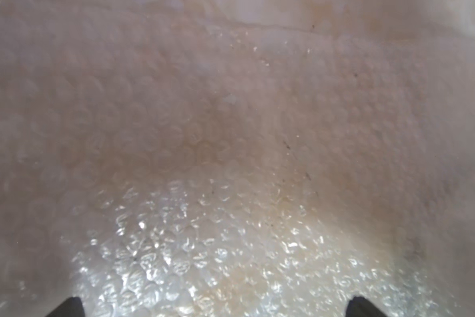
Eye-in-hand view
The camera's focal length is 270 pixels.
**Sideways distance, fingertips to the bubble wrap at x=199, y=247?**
0.7 cm to the left

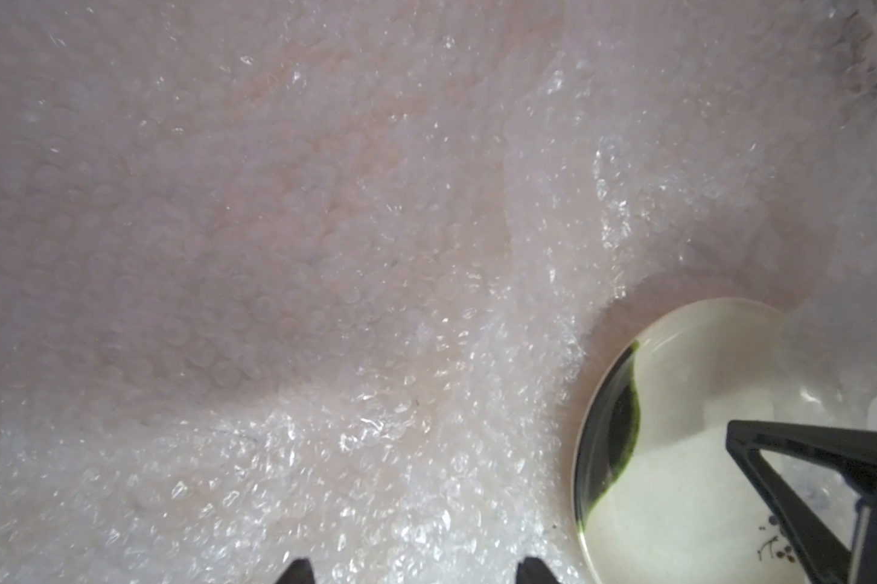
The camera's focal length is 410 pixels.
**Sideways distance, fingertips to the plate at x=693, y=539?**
13.9 cm to the right

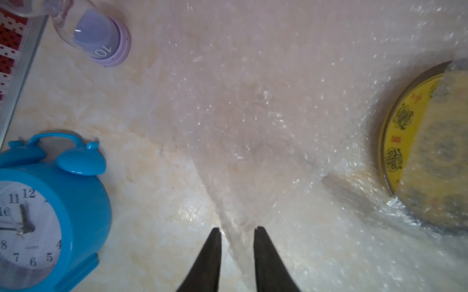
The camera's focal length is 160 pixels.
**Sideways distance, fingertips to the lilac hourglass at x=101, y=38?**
12.0 cm to the left

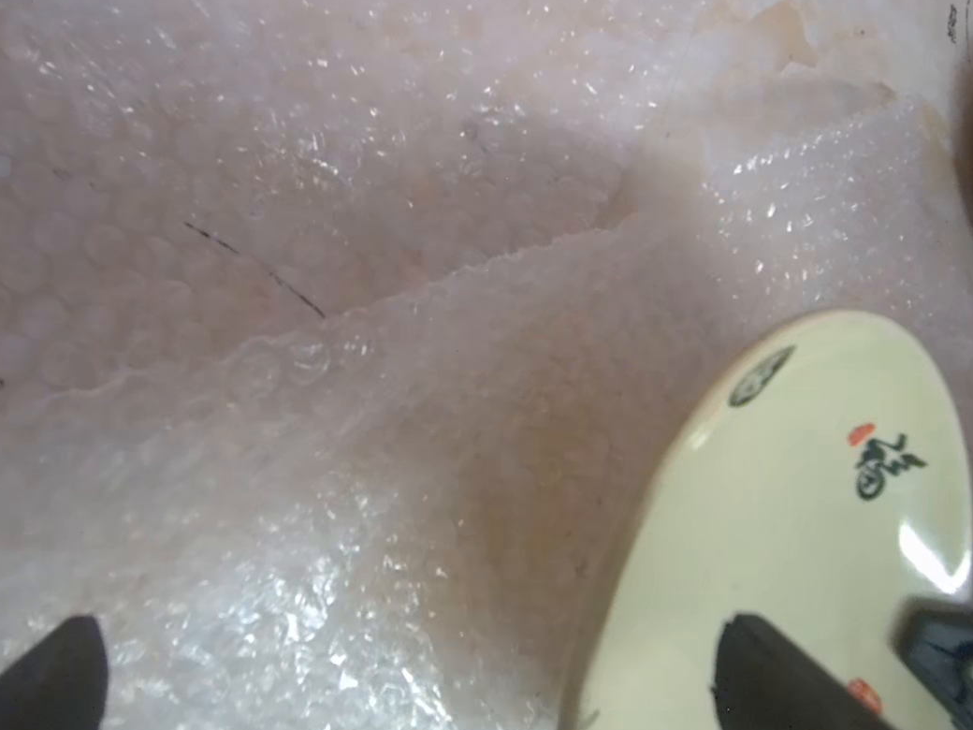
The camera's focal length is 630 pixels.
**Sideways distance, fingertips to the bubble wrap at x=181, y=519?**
5.4 cm to the left

